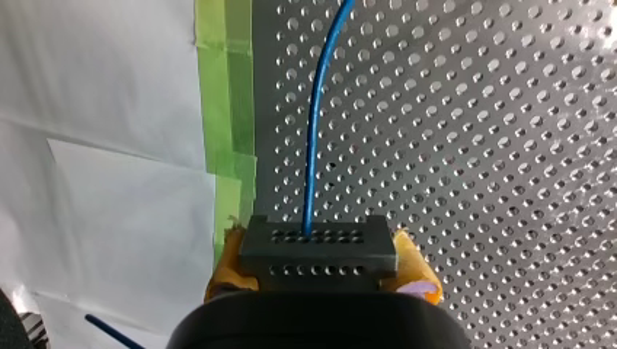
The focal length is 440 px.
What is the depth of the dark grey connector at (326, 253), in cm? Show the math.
True size ≈ 4.1 cm
Opposite edges: (240, 253), (395, 253)
Size in pixels = 395 − 240 = 155 px
Distance = focal length × true size ÷ size in pixels = 440 × 4.1 ÷ 155 = 11.6 cm
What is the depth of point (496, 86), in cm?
34.2
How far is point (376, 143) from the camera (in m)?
0.381
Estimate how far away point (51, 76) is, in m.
0.437
